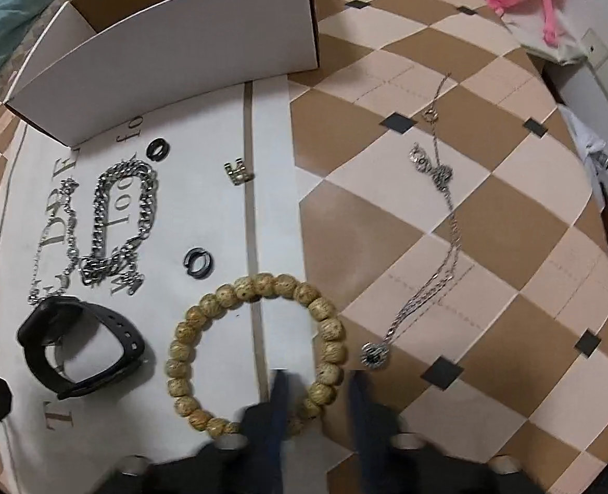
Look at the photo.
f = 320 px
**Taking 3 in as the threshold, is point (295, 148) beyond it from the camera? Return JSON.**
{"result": true}

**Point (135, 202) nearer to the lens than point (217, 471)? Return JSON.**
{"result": false}

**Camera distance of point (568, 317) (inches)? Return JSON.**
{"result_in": 4.5}

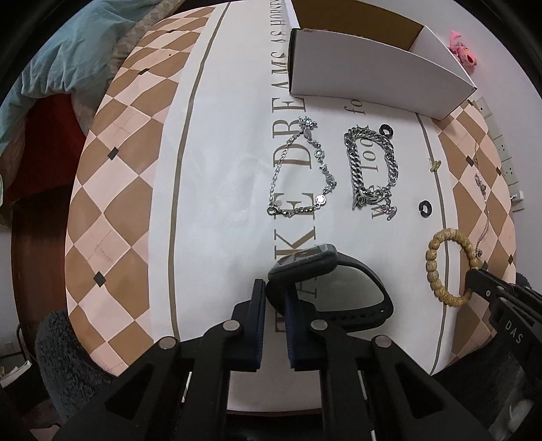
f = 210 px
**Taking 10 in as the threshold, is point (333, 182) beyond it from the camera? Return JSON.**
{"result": false}

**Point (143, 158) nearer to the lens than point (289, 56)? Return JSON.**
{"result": false}

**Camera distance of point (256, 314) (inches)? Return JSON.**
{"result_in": 3.3}

